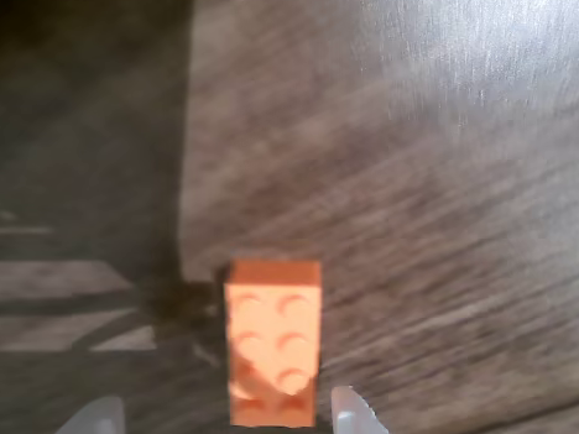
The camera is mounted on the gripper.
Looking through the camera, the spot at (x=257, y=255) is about 10 centimetres away.
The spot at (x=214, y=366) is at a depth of 11 centimetres.
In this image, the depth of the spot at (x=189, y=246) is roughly 10 centimetres.
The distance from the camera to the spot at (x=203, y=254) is 10 centimetres.
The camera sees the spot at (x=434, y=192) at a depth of 10 centimetres.
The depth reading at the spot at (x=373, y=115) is 10 centimetres.
